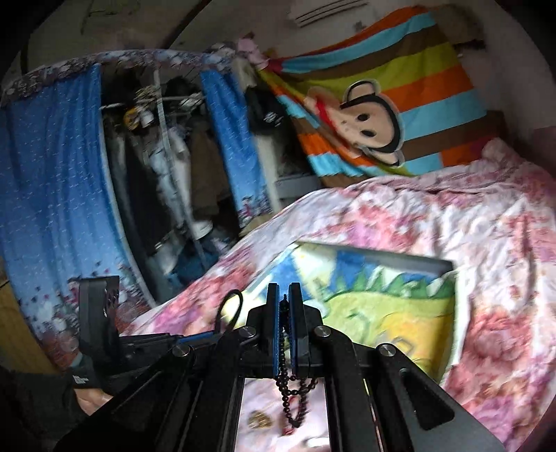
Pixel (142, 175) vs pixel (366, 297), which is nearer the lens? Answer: pixel (366, 297)
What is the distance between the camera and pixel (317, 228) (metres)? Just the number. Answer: 0.570
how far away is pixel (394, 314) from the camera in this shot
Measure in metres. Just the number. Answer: 0.284
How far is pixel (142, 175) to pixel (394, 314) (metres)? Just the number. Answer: 1.065
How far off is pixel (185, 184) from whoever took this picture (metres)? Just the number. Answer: 1.059
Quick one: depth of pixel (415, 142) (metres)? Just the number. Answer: 1.179
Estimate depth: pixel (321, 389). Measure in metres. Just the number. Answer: 0.223
